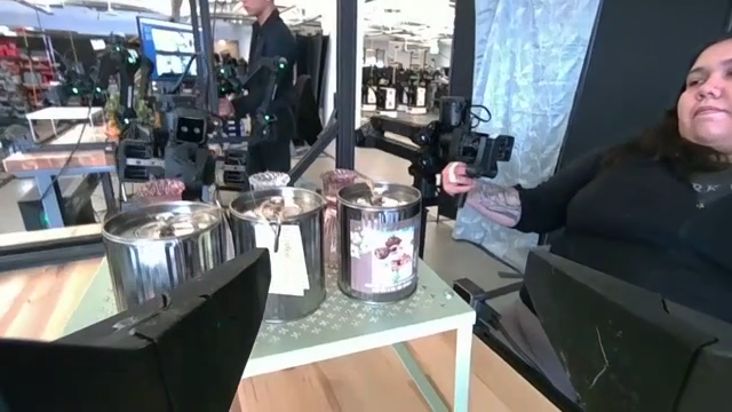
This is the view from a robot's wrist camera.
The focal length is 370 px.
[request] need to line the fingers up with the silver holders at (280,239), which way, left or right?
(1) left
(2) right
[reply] 1
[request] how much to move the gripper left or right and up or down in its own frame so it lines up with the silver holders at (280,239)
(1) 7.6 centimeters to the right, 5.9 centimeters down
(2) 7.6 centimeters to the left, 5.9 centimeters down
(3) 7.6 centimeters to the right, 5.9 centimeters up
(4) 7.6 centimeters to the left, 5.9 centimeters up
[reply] 2
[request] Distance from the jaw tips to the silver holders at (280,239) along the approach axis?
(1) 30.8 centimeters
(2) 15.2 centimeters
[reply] 2
